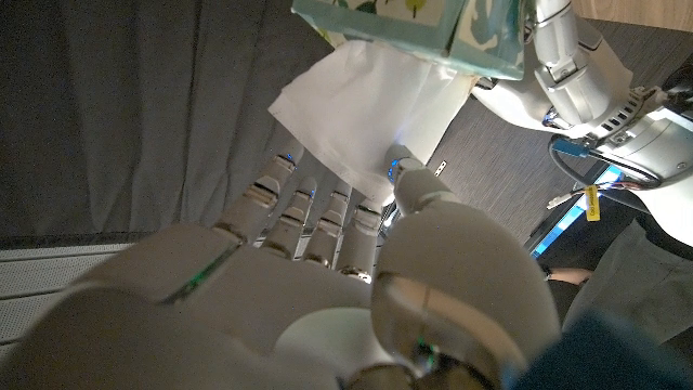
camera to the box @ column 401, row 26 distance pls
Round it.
9 cm
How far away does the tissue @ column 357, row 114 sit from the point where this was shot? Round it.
12 cm
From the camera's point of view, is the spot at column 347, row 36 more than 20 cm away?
no
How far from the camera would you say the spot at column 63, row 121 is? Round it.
43 cm
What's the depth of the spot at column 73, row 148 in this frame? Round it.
46 cm
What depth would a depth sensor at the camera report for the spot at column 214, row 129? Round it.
56 cm
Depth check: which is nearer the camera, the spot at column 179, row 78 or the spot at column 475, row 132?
the spot at column 179, row 78
